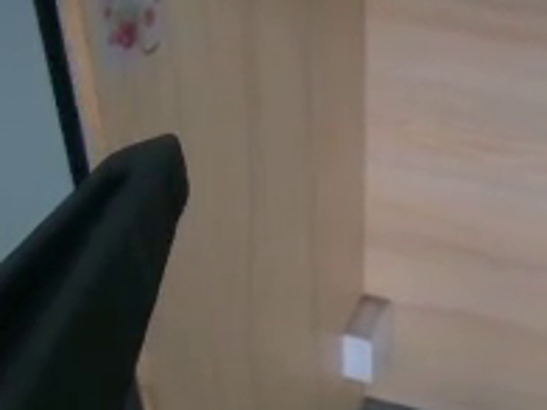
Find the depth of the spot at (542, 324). about 42.1 in
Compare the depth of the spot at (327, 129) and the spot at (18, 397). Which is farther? the spot at (327, 129)
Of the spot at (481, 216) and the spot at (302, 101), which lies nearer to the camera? the spot at (302, 101)
